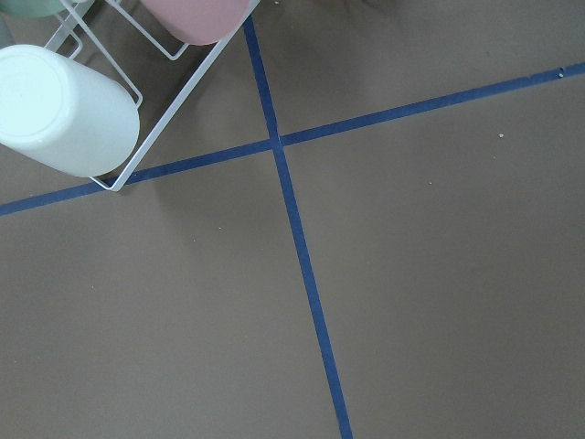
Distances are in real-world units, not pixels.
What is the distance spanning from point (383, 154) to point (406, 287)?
0.122 m

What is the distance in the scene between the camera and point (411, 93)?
38.6 cm

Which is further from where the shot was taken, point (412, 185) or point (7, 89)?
point (412, 185)

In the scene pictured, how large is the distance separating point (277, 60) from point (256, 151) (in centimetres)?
8.6

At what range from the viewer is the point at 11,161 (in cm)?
39.4

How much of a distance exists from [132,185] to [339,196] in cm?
19.0

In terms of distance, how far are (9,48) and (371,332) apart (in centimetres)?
33.1

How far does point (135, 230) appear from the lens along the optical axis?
1.274 feet

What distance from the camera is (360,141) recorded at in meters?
0.386

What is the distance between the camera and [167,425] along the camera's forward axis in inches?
14.97

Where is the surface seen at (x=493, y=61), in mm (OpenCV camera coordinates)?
(182, -146, 385)

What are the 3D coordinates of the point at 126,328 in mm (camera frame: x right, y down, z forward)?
(-151, 97, 385)

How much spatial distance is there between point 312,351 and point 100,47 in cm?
33.8

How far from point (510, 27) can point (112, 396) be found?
49.2 centimetres

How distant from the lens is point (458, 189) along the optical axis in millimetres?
382

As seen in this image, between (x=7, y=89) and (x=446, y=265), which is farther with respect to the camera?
(x=446, y=265)

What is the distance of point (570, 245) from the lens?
0.377 metres

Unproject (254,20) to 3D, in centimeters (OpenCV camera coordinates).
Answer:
(-3.5, -18.6, 39.3)

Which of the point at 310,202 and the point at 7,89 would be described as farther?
the point at 310,202

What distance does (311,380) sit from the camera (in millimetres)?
379

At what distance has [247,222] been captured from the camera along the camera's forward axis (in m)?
0.386
